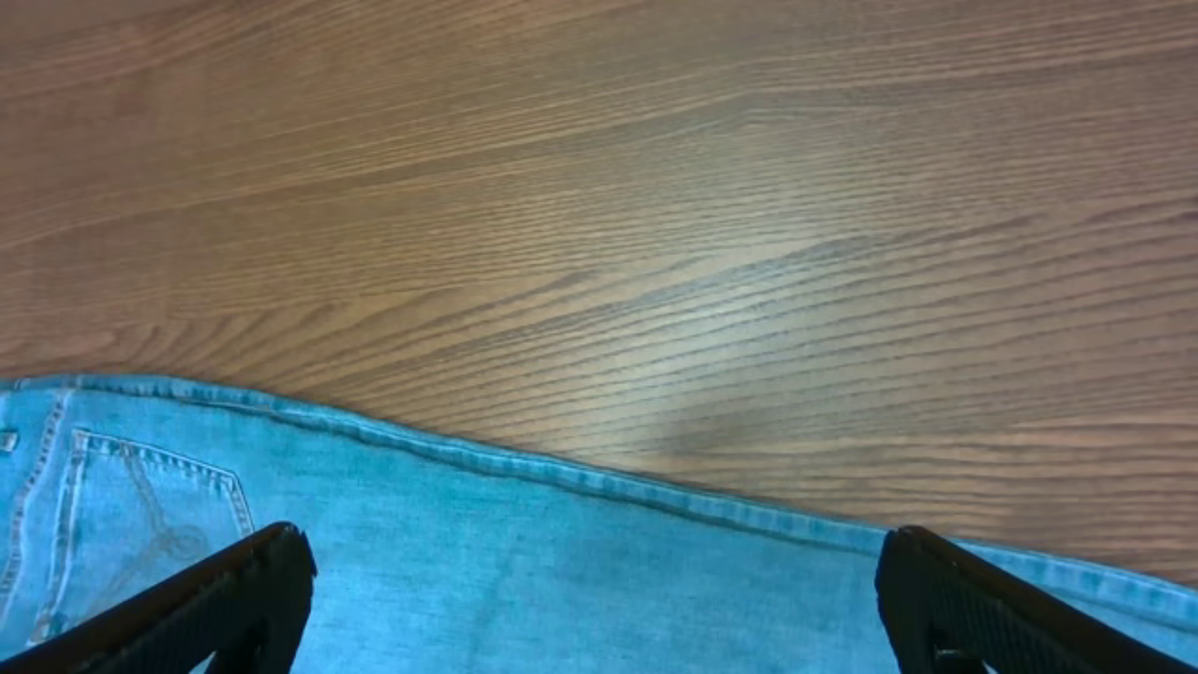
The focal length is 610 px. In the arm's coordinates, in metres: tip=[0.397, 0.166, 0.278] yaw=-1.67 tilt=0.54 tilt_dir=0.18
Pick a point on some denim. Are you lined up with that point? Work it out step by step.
Denim: pixel (513, 562)
Going straight down, the gripper lands at: (669, 433)
Gap right in the picture ≈ -0.098 m
Gap up in the picture ≈ -0.083 m
Picture right, in the arm's axes = (cos(yaw), sin(yaw)) = (cos(-1.67), sin(-1.67)) = (-0.099, -0.995)
Picture up, in the arm's axes = (-sin(yaw), cos(yaw)) = (0.995, -0.099)
Move = gap right × picture right + gap up × picture up = -0.098 × (-0.099, -0.995) + (-0.083) × (0.995, -0.099) = (-0.073, 0.106) m
Target = tip + move = (0.397, 0.166) + (-0.073, 0.106) = (0.324, 0.272) m
Distance to move = √((-0.073)² + 0.106²) = 0.129 m
Lined up (within 0.02 m)? 0.129 ≥ 0.02, so no
